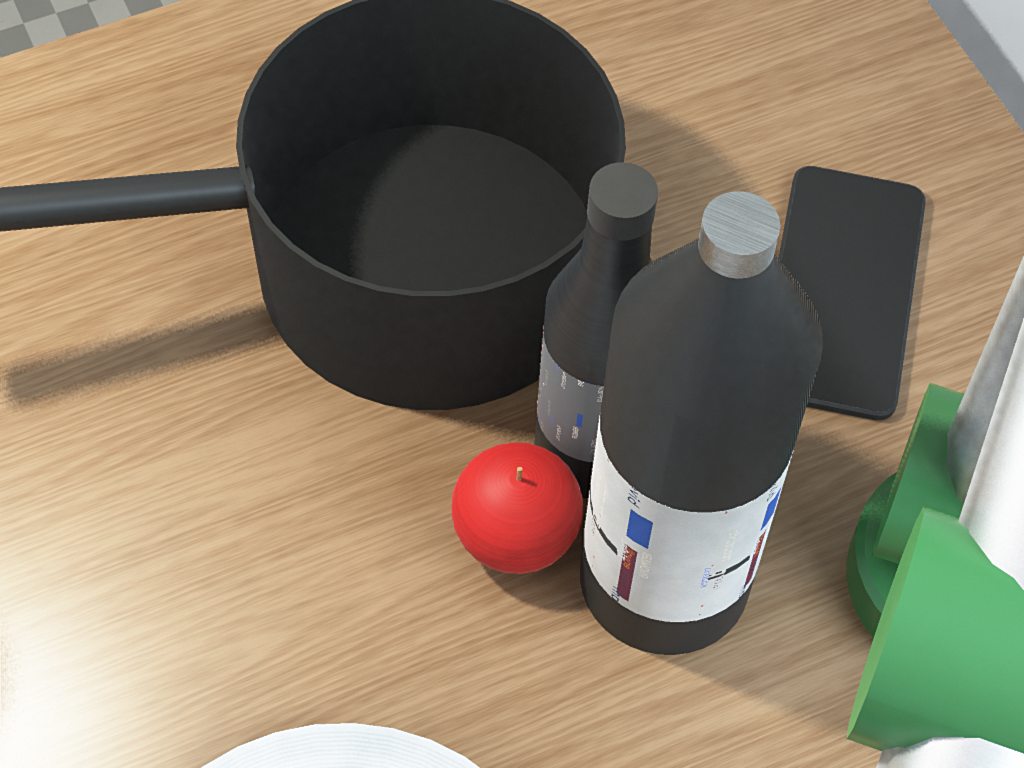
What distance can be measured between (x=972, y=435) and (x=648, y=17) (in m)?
0.440

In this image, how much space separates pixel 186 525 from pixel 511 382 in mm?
187

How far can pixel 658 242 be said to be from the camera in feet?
3.795

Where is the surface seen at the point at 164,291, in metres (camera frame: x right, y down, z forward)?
(-0.193, -0.051, 1.130)

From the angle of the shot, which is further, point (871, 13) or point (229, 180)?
point (871, 13)

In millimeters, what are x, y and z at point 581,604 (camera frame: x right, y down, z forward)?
(35, 112, 1039)

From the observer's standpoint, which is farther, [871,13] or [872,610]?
[871,13]

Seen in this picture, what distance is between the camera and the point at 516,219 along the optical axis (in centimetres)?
115.7

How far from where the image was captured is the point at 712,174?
1183 mm

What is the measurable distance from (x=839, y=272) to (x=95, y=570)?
43.7 centimetres

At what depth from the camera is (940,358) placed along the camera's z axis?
1.122 metres

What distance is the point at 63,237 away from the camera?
1146mm

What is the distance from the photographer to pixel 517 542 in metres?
1.003

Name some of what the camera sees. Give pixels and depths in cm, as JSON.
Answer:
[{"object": "phone", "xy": [855, 281], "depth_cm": 113.7}, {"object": "bottle", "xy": [696, 431], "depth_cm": 83.4}]

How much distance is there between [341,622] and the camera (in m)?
1.030

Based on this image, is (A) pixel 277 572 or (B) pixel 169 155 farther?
(B) pixel 169 155

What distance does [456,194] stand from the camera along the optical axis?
1165mm

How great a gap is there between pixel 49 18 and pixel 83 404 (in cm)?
129.6
